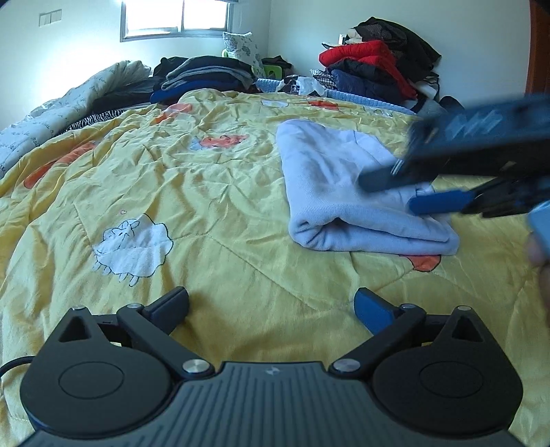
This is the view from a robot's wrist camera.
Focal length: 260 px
**Estimate the distance from the camera to pixel (255, 18). Measure in millimetres. Answer in JSON.**
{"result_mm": 2057}

**Quick one: pixel (181, 120) or pixel (150, 197), which is farther out from the camera? Answer in JSON.**
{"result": "pixel (181, 120)"}

**What's the additional depth of pixel (70, 277) compared with pixel (413, 389) (millimetres)? Answer in JSON.**
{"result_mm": 96}

**Quick one: pixel (233, 49) or pixel (481, 272), which is farther out from the camera? Answer in JSON.**
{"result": "pixel (233, 49)"}

**Checking: how far is pixel (181, 120) from pixel (255, 18) (millimetres)? Answer in JSON.**
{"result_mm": 2629}

**Estimate how far pixel (413, 389) lies from pixel (233, 49) in the physical scene. Measure in millimetres. Answer in JSON.**
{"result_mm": 2311}

**Between pixel (150, 197) and pixel (481, 272), what's the distance (millimetres)? Answer in JSON.**
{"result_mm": 316}

